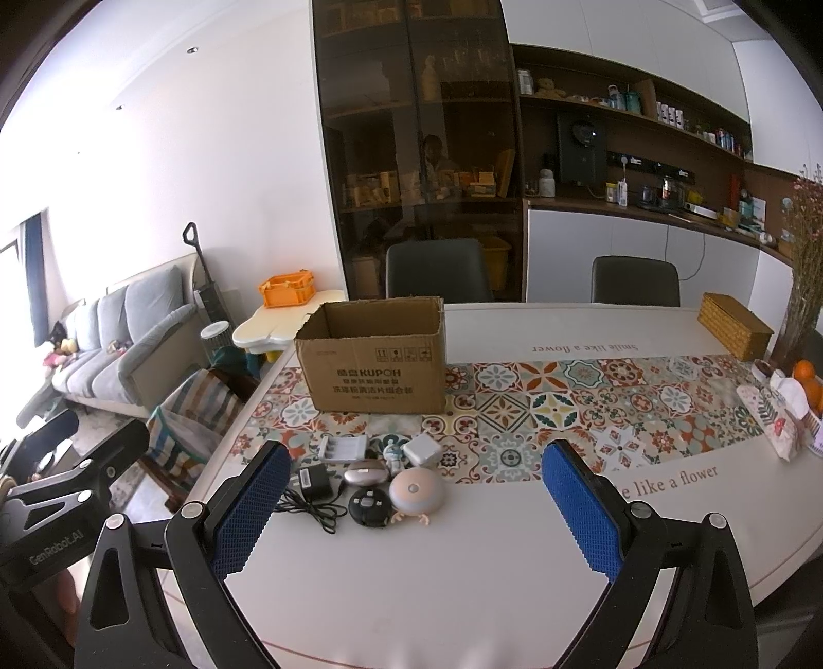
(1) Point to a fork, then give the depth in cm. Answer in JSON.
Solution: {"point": null, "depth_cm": null}
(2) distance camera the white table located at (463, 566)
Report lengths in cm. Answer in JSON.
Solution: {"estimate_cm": 30.4}
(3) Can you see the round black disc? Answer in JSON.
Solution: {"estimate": true}
